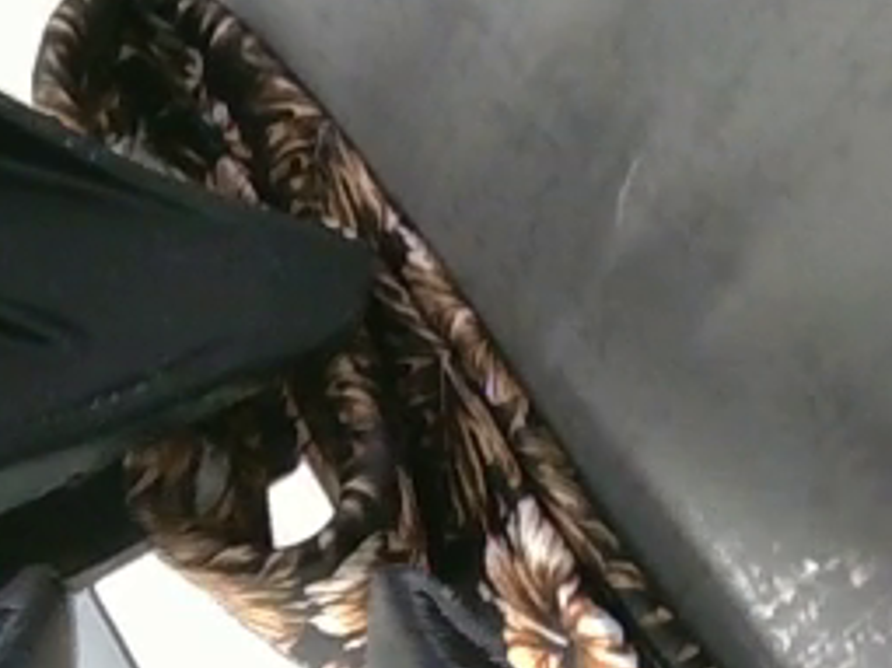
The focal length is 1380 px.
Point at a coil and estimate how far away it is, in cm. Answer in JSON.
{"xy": [487, 501], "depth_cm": 15.5}
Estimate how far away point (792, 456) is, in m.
0.122
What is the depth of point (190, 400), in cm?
14.2
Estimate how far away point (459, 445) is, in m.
0.157
